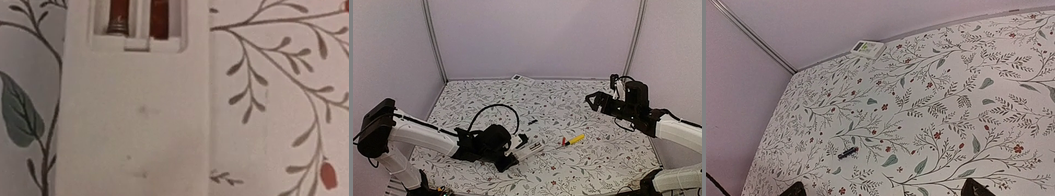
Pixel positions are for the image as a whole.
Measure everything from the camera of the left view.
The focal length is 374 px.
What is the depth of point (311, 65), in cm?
13.3
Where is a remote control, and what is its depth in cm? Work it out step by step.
Pixel: (130, 185)
Opposite edges: (59, 123), (209, 130)
Size in pixels = sqrt((209 - 59)^2 + (130 - 123)^2) = 150 px
Actual size ≈ 3.4 cm
Distance from the camera = focal length * actual size / size in pixels = 374 * 3.4 / 150 = 8.5 cm
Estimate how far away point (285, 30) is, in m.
0.136
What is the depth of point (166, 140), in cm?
8.3
